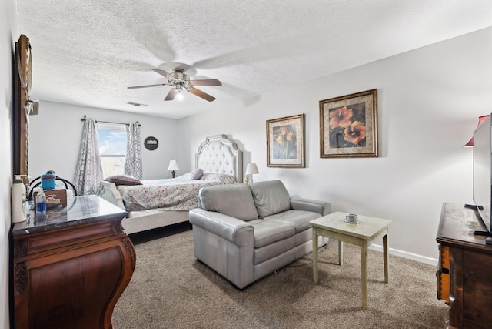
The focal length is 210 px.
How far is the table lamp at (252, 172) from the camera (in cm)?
381.6
